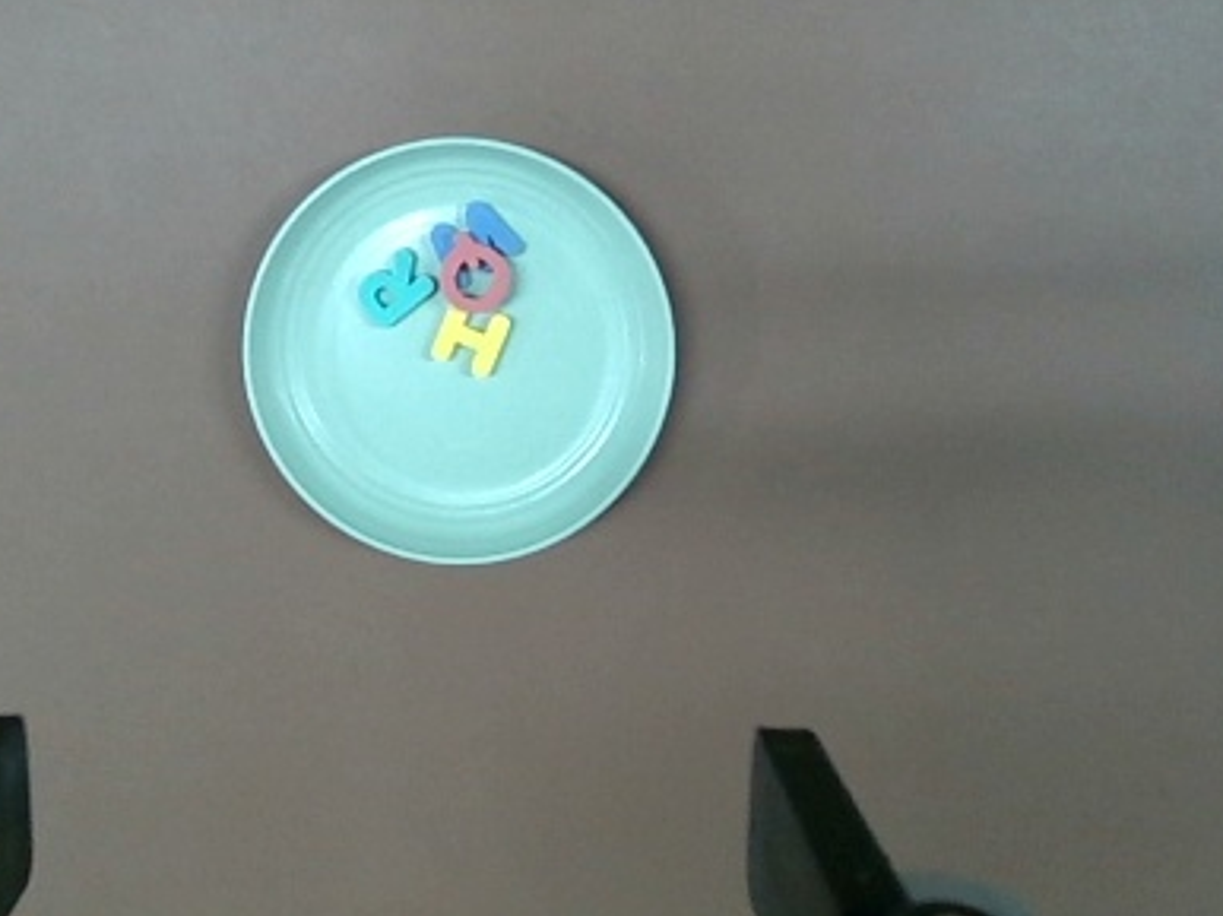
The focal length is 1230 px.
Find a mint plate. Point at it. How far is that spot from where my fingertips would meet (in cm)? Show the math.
Where the fingertips would meet: pixel (392, 788), depth ~ 16.4 cm
Mint plate: pixel (559, 438), depth ~ 59.1 cm
Forward = object depth - fingertip depth = 59.1 - 16.4 = 42.7 cm
Right of the fingertips ~ 5.3 cm
Down from the fingertips ~ -0.7 cm
Distance = sqrt(forward**2 + right**2 + down**2) = sqrt(42.7**2 + 5.3**2 + (-0.7)**2) = 43.0 cm
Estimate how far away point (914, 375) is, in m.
0.586
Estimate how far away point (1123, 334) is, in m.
0.580
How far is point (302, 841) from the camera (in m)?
0.630
